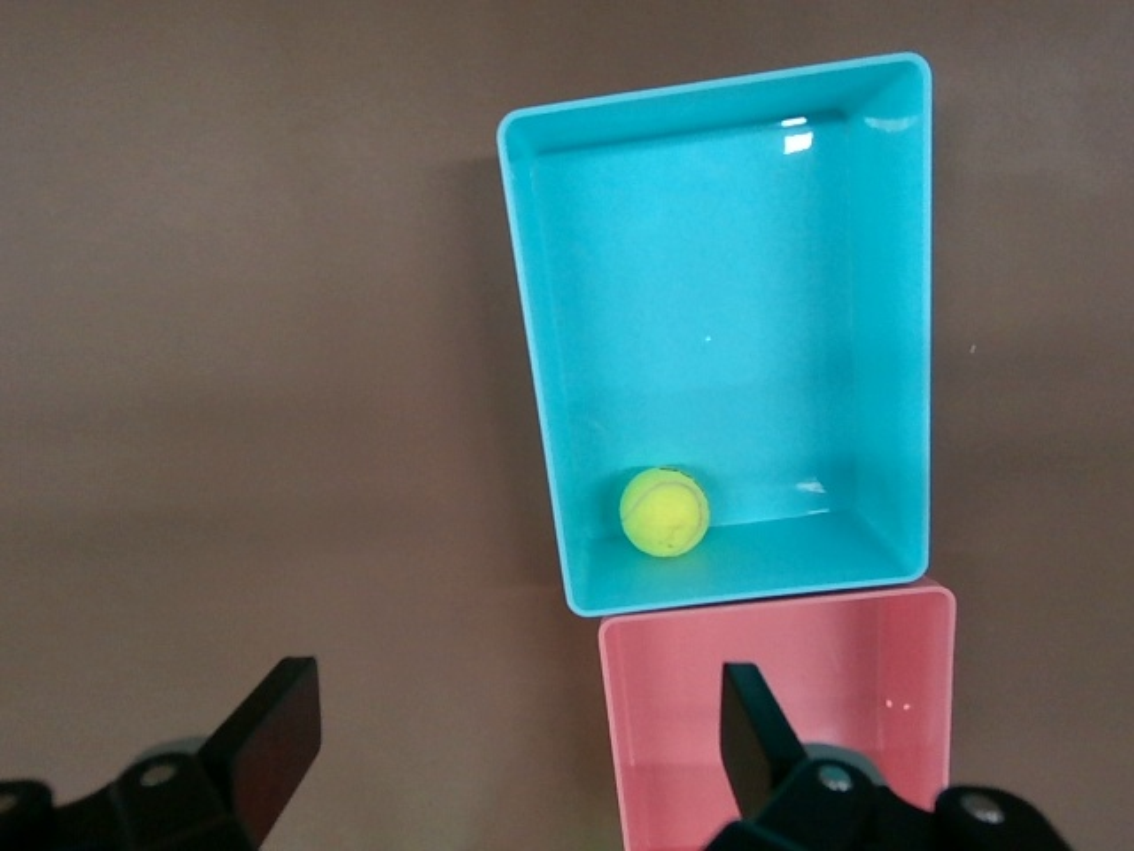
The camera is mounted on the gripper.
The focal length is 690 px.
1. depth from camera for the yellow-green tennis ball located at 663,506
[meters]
The yellow-green tennis ball located at 663,506 sits about 0.493 meters away.
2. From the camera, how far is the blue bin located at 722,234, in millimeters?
The blue bin located at 722,234 sits about 492 millimeters away.
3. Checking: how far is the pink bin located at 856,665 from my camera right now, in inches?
Approximately 22.9 inches.
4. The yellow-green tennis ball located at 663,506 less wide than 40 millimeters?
no
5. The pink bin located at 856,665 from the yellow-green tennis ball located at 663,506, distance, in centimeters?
roughly 24.6 centimeters
